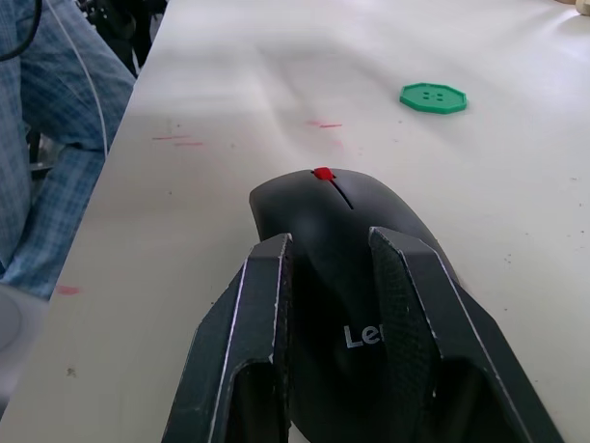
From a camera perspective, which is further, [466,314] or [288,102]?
[288,102]

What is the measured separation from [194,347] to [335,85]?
0.267 metres

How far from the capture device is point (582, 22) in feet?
1.444

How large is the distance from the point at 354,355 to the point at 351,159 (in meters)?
0.136

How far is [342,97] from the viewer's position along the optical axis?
27.3 centimetres

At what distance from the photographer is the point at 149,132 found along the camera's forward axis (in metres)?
0.236

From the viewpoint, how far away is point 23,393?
108 millimetres

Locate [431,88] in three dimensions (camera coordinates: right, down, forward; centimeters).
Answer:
(10.1, -9.8, 27.8)

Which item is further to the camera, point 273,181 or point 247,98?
point 247,98

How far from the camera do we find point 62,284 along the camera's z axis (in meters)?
0.141

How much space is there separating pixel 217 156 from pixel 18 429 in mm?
146

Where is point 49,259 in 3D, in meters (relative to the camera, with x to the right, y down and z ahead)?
(-0.418, 0.064, 0.647)

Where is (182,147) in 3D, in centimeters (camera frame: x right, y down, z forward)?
(-6.5, -4.3, 22.0)

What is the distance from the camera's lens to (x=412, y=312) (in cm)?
6.8

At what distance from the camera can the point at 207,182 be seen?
0.625ft

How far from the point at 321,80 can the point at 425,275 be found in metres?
0.259

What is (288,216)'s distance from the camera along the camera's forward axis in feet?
0.417

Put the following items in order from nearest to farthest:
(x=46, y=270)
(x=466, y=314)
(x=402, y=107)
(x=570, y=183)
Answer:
(x=466, y=314)
(x=570, y=183)
(x=402, y=107)
(x=46, y=270)

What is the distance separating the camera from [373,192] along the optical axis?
0.136 m

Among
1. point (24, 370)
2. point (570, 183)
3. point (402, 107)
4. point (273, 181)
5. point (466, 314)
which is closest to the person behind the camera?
point (466, 314)

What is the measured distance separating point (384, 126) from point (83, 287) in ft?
0.602

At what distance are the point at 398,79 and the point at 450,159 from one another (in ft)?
0.413

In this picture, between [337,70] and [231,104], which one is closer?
[231,104]
